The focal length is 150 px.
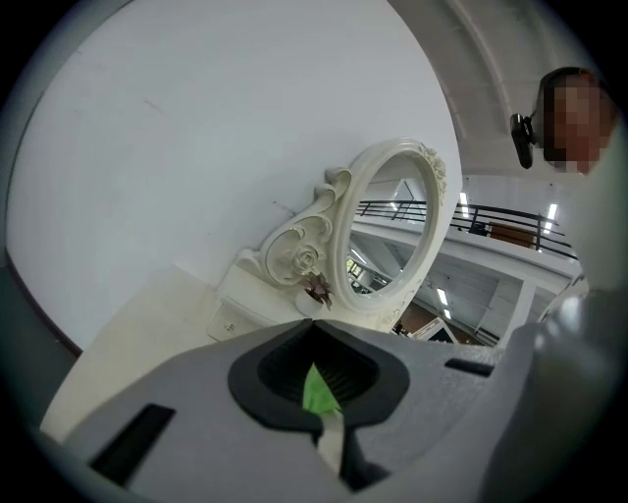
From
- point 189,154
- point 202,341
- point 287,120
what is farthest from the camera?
point 287,120

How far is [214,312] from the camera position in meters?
0.197

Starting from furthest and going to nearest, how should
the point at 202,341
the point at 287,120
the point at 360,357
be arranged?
the point at 287,120, the point at 202,341, the point at 360,357

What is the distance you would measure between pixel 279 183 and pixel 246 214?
0.336 ft

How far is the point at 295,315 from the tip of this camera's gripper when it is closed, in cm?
19.2

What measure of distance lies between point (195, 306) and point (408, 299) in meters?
0.790

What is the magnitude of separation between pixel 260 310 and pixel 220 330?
7.4 cm

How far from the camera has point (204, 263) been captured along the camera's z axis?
29.3 cm

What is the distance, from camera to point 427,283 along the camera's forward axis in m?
4.322

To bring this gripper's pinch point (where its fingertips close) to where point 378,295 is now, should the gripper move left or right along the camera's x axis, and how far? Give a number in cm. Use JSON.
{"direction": "right", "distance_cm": 24.1}

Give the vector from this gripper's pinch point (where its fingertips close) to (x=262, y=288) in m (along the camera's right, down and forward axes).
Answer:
(-0.120, 0.031, 0.188)

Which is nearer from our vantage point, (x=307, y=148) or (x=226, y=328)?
(x=226, y=328)

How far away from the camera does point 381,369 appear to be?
48mm

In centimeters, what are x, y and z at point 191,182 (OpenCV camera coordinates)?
(-25.4, -13.7, 23.7)

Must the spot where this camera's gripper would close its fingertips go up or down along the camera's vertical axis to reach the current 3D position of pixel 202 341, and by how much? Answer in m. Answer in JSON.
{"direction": "down", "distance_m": 0.090}

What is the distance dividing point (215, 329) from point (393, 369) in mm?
249

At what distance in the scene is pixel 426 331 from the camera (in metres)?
0.171

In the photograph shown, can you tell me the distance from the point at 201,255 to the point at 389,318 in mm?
716

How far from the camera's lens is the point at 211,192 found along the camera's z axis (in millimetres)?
262

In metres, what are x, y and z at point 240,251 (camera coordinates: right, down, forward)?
(-0.170, 0.008, 0.318)

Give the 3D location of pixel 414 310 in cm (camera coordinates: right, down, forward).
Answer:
(470.7, 295.0, 593.3)

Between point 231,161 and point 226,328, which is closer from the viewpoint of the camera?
point 226,328

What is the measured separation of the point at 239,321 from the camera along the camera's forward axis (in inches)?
7.78

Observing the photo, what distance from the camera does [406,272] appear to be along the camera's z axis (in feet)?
1.974

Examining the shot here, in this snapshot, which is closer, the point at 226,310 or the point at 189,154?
the point at 226,310

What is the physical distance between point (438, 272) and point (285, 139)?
4.856 meters

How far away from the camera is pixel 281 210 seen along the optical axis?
0.339 meters
